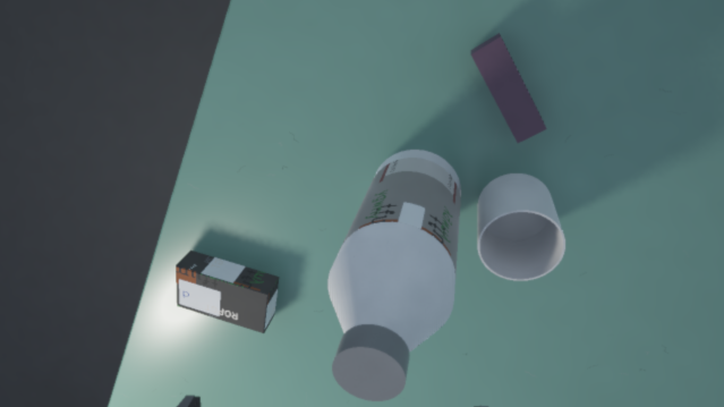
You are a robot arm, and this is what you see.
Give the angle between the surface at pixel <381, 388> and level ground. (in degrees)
0
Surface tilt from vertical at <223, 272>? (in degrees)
0
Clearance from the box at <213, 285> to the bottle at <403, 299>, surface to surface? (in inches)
4.5
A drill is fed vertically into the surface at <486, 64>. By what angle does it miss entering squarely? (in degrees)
0
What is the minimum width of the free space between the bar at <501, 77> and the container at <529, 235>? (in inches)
1.0
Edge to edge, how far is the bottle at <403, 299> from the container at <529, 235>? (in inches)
0.5
